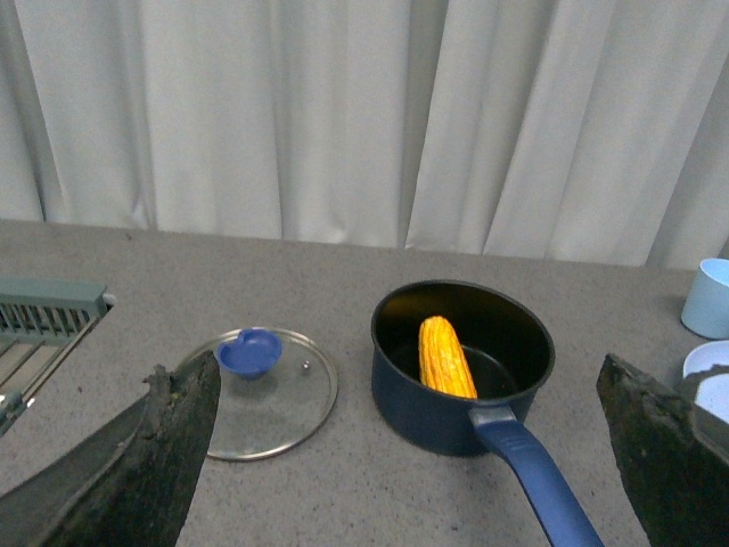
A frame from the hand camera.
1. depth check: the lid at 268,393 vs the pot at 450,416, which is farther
the lid
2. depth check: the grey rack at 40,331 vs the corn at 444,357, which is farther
the grey rack
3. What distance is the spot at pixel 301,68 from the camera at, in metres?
roughly 0.595 metres
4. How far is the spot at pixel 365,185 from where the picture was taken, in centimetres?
roughly 66.5 centimetres
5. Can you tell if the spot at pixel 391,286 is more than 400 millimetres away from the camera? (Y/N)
Y
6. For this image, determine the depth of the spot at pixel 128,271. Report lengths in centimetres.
roughly 63.0 centimetres
